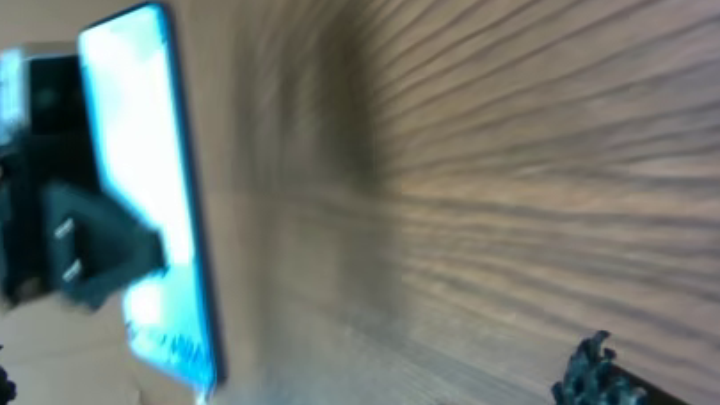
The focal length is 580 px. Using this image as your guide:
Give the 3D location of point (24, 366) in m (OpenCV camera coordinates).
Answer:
(-0.542, 0.268, 0.882)

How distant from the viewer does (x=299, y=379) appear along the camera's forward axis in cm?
44.6

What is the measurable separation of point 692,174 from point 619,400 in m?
0.07

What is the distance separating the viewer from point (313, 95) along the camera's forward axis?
1.055 feet

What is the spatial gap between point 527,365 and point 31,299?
8.82 inches

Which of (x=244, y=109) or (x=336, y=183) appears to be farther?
(x=244, y=109)

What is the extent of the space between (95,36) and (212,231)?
0.45 m

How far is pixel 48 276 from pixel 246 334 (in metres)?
0.34

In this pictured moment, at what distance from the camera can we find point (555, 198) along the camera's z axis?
0.17m

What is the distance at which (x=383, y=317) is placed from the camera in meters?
0.29

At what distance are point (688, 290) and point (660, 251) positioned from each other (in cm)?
1.0

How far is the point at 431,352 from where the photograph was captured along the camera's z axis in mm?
257

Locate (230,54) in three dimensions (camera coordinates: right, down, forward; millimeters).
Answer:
(-108, -123, 464)

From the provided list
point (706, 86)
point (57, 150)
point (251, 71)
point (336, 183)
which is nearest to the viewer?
point (706, 86)

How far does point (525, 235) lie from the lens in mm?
189

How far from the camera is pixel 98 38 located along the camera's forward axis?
0.781ft

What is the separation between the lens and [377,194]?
0.27 meters

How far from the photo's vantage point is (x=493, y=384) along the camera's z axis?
0.22 metres

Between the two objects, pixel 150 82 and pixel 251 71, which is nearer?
pixel 150 82

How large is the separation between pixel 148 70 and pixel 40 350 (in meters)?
0.85

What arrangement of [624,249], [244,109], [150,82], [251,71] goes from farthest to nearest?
[244,109], [251,71], [150,82], [624,249]

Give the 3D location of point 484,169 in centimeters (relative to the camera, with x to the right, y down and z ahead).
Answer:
(4.1, -1.1, 20.1)

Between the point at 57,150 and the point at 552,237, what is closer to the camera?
the point at 552,237
